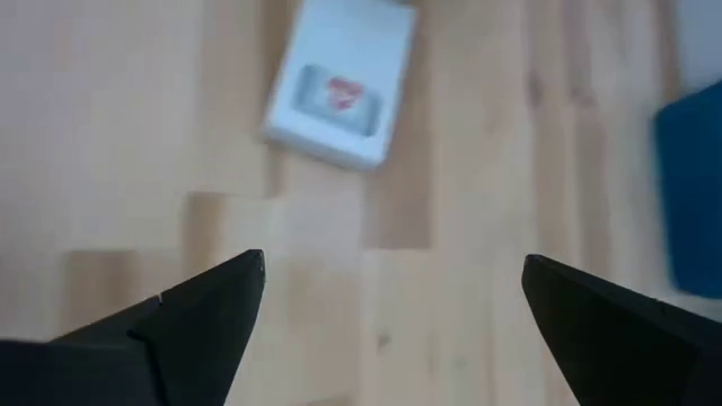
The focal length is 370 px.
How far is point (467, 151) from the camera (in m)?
0.23
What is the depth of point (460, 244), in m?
0.22
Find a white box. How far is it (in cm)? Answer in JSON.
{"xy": [332, 112], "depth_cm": 17.6}
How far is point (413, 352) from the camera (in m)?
0.20
